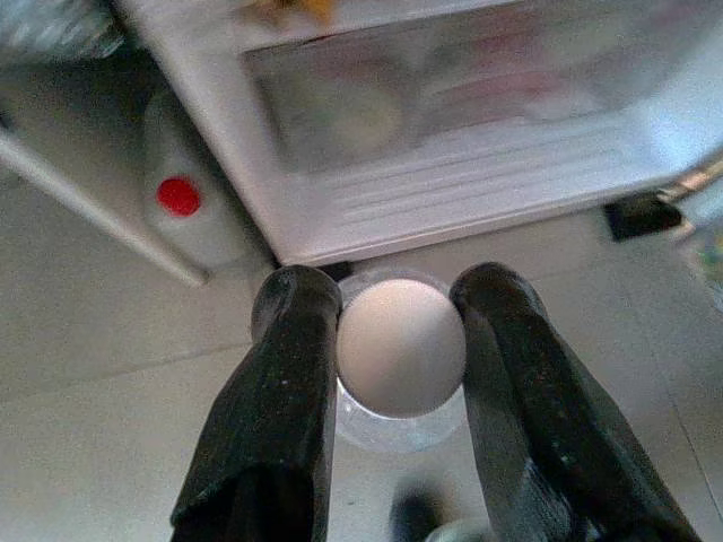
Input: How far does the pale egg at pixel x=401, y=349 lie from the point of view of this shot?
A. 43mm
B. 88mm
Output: B
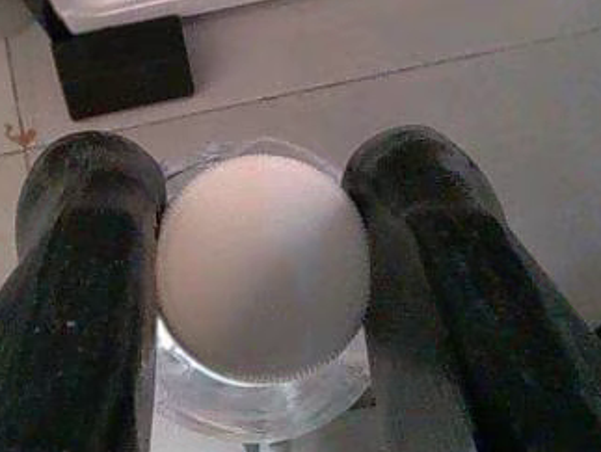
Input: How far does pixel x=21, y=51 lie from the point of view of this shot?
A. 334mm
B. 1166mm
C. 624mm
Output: C
